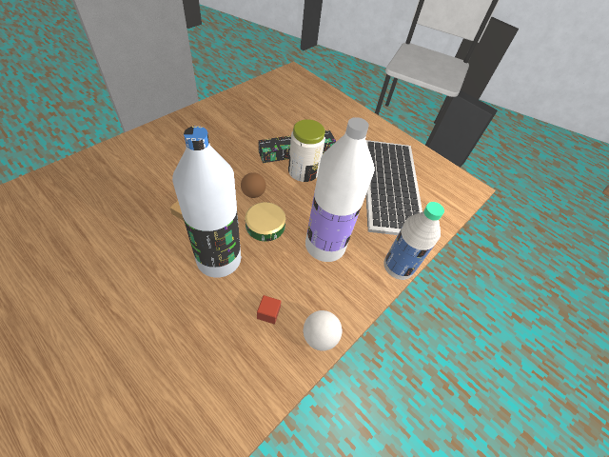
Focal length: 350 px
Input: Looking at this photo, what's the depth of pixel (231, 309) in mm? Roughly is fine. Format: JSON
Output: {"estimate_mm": 641}
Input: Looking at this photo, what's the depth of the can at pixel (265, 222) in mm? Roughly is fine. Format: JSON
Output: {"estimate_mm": 722}
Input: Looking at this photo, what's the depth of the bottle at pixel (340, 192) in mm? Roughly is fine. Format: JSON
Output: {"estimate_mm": 552}
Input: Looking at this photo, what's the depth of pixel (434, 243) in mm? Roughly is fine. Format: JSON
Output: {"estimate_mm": 614}
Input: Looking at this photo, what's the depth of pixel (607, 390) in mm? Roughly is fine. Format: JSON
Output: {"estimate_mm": 1521}
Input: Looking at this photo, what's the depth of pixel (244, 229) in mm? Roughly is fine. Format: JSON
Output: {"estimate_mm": 748}
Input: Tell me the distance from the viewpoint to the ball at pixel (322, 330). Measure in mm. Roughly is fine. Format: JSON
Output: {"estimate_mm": 569}
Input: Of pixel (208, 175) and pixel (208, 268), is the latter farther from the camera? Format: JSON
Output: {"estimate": true}
